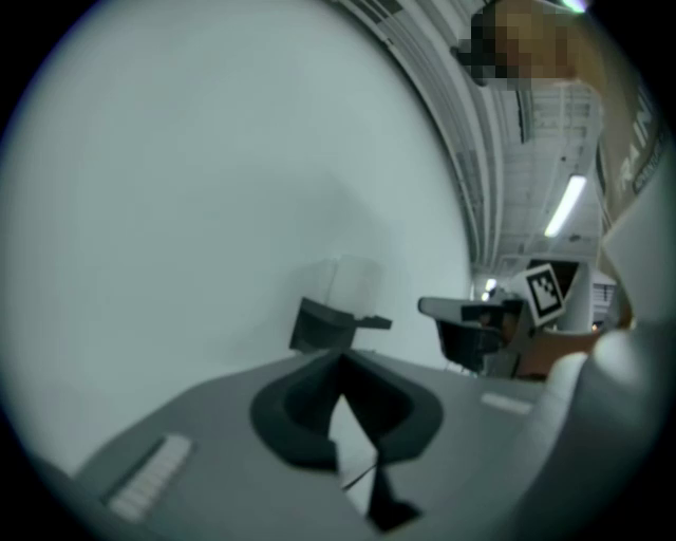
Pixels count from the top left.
(1) So how far away from us is the spot at pixel (223,178) in this picture? Give it in cm. Just the number.
Solution: 17.3
(2) Estimate the camera's range to the spot at pixel (294,269). Give it in cm. Just the number.
Solution: 26.1
(3) What's the camera depth reading for the pale roll located at (355,278)? Give it in cm. Just the number.
Solution: 26.3
(4) Quick one: the spot at pixel (461,282) or the spot at pixel (449,288), which is farther out from the camera?
Solution: spot at pixel (461,282)
(5) which is deeper the spot at pixel (360,148) or the spot at pixel (439,138)
Solution: spot at pixel (439,138)
(6) Where along the depth axis is the spot at pixel (353,336), counting from the camera? Give it in cm. Just the number.
Solution: 36.9
